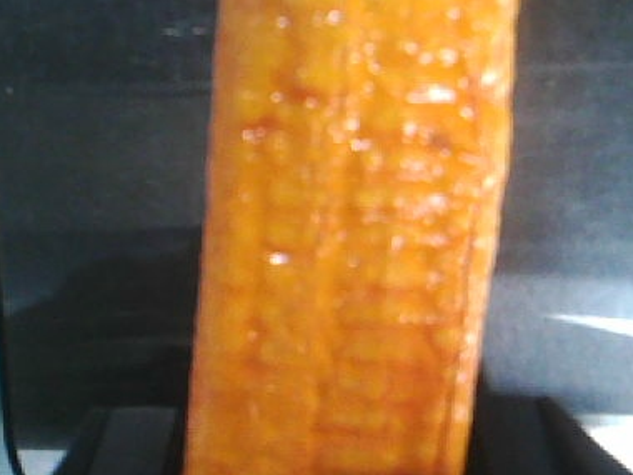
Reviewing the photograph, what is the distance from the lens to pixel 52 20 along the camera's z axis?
130 mm

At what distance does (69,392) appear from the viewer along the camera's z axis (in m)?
0.138

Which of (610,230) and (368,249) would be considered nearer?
(368,249)

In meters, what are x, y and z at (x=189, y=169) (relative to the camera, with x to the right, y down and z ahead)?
(-0.021, -0.011, 0.132)

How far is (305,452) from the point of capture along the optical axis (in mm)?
94

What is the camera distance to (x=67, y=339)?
0.137 meters

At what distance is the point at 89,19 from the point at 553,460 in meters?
0.094

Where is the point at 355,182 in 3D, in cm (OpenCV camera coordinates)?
(0.4, -0.6, 8.8)

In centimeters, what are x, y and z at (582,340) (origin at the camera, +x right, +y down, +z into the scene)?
(4.2, 1.6, 13.0)

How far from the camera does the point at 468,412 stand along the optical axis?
99 mm

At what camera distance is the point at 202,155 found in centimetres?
13.1

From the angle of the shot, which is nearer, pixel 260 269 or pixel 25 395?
pixel 260 269

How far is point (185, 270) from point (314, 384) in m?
0.047

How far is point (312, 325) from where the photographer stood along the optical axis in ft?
0.301

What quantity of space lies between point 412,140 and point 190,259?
57 millimetres

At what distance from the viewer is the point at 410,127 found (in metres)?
0.088

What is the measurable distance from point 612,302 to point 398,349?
52mm

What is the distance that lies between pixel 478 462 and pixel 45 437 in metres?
0.076

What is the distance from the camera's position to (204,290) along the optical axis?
0.100 meters

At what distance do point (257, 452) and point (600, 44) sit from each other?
7.8cm
